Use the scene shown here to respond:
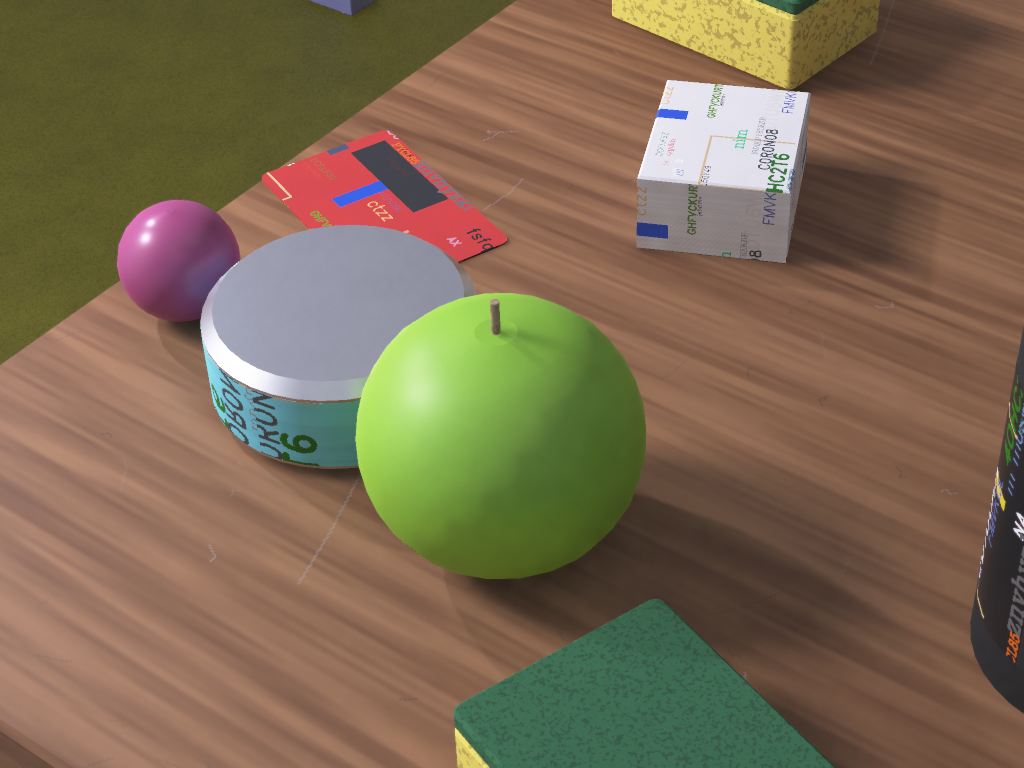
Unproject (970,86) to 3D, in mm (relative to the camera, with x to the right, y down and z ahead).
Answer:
(174, -113, 729)

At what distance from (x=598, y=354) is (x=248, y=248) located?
0.195 m

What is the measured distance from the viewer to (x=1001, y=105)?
71.8 centimetres

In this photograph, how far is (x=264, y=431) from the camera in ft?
1.873

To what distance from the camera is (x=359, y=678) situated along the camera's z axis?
516 millimetres

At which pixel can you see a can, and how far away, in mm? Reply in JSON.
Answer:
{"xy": [316, 333], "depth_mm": 573}

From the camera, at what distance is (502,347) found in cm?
50.4

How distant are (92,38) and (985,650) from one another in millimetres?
1944

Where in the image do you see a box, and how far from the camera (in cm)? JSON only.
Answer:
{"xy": [723, 171], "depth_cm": 63.9}

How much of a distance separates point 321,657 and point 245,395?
8.8 cm

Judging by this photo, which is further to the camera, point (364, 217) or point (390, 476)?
point (364, 217)

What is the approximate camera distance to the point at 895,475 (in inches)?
22.39

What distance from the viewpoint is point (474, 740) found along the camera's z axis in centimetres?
46.3

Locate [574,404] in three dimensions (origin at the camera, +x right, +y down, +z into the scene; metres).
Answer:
(0.016, 0.005, 0.499)

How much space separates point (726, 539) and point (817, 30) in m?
0.252

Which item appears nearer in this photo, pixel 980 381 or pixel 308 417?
pixel 308 417

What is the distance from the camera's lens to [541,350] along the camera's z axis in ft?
1.655

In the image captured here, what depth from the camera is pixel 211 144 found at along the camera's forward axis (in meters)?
2.101

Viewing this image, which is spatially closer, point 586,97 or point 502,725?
point 502,725
